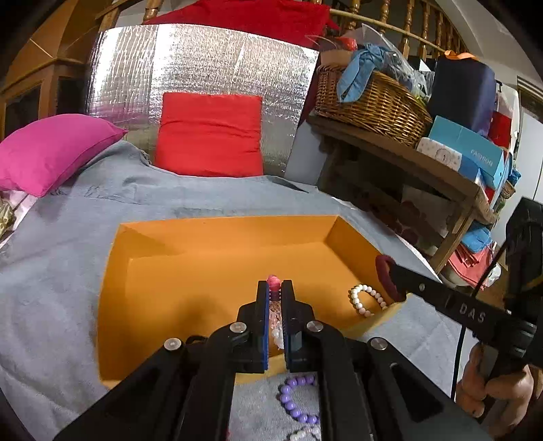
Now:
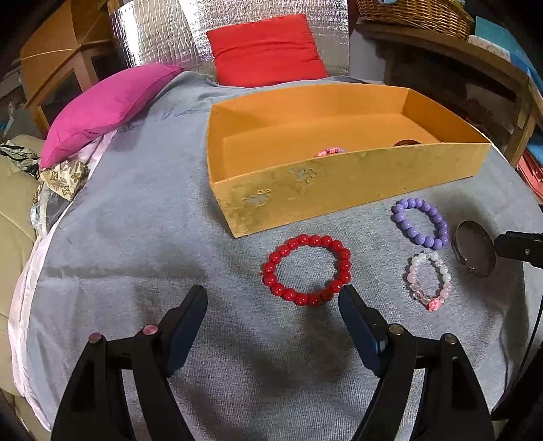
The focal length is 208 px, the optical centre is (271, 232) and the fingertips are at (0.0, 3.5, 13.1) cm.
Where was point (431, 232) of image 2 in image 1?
[314, 412]
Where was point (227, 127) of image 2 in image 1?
[134, 248]
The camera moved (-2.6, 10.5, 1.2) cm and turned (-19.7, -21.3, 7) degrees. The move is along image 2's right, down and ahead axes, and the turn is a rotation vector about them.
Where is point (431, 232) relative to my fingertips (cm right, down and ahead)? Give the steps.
Same point in image 1: (314, 412)
Lens distortion: too large to triangulate
Depth by eye ≈ 15.1 cm
Right of the camera ≈ 14.8 cm
Down from the camera ≈ 0.0 cm
From the fingertips = (right, down, depth) - fingertips = (14.8, 0.0, 15.1) - (0.0, 3.5, 13.1) = (14.8, -3.5, 2.0) cm
Between the fingers? no
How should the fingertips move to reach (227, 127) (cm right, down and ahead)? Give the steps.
Same point in image 1: (134, 248)
Lens distortion: too large to triangulate
Depth by eye ≈ 28.1 cm
Right of the camera ≈ -6.7 cm
Down from the camera ≈ -15.9 cm
From the fingertips = (right, down, depth) - fingertips = (-6.7, -15.9, 28.1) - (0.0, 3.5, 13.1) = (-6.7, -19.4, 15.0) cm
Between the fingers? no
